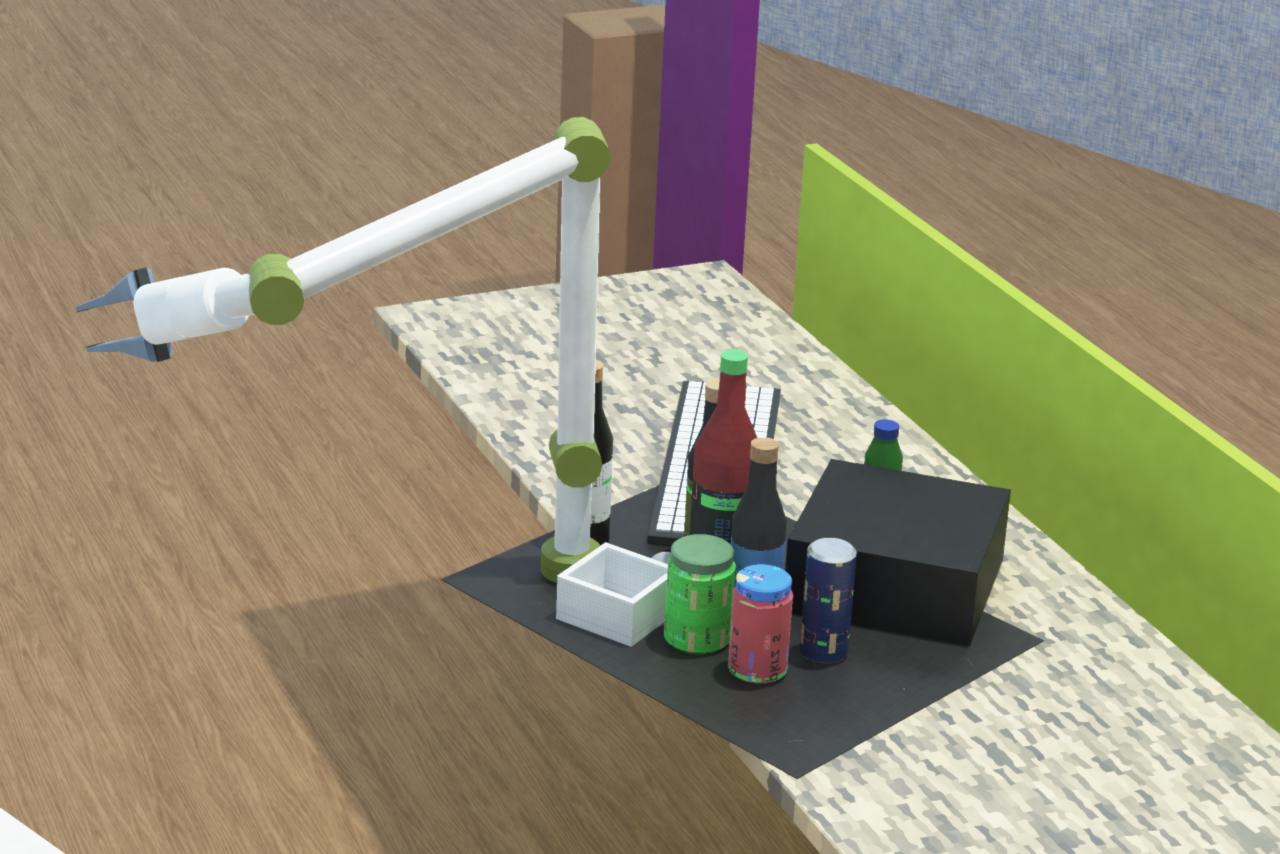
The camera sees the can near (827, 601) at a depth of 9.6 ft.
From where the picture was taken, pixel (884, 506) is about 10.2 ft away.
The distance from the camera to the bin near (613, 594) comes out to 9.8 ft.
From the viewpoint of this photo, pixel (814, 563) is 9.6 ft away.
